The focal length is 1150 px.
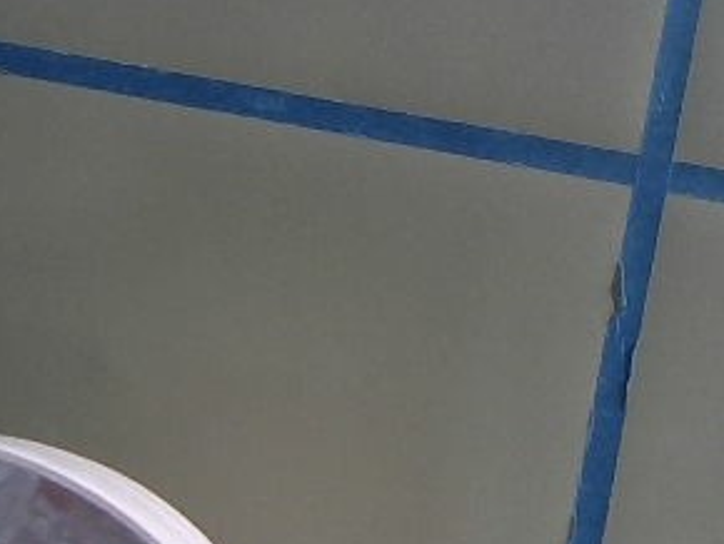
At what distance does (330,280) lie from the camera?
0.36m

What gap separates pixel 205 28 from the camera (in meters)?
0.37

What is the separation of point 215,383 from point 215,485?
0.03 metres

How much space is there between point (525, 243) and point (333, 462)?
0.296ft

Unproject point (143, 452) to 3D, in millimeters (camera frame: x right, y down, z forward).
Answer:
(-68, 56, 372)

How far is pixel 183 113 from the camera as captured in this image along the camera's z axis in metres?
0.37

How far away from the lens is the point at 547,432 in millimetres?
354

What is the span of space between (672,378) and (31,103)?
0.22 m

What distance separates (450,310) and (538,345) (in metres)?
0.03

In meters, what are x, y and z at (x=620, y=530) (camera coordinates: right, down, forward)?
(0.078, 0.078, 0.352)

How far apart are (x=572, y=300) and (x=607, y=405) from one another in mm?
33

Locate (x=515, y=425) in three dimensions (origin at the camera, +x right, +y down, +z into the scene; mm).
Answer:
(47, 47, 355)

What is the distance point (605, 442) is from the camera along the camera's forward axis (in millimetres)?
351

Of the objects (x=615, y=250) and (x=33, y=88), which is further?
(x=33, y=88)

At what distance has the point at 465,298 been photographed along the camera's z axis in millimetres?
356

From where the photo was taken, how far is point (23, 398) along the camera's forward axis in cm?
37.8

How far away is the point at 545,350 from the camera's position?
0.35 meters

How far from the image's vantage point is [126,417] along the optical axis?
1.224 ft

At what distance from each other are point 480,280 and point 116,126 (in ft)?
0.41
